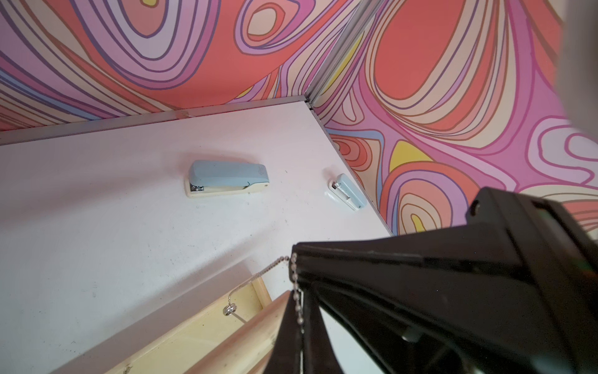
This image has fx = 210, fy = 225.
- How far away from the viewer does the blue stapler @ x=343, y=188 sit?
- Measured from the camera, the blue stapler @ x=343, y=188 is 52.8 centimeters away.
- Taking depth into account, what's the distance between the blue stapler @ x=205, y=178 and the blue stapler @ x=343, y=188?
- A straight line from the blue stapler @ x=205, y=178 to the blue stapler @ x=343, y=188 would be 32.5 centimeters long.
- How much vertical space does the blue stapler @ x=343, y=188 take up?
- The blue stapler @ x=343, y=188 stands 4.7 centimeters high.
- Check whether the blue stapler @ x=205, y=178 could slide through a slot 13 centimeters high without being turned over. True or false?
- True
